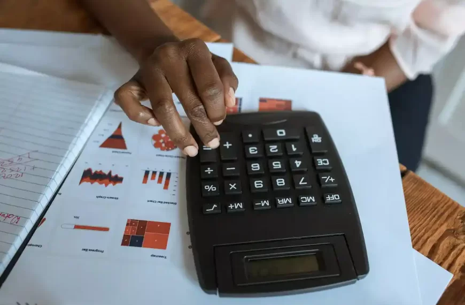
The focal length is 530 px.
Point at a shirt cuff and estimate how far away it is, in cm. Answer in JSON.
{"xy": [419, 49], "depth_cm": 78.0}
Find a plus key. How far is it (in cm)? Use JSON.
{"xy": [228, 146], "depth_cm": 52.9}
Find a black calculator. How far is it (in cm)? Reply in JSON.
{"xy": [272, 209], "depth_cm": 49.5}
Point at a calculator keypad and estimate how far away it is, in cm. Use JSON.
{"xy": [269, 170], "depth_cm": 51.6}
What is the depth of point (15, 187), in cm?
50.5
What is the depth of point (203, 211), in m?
0.49
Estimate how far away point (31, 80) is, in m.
0.59
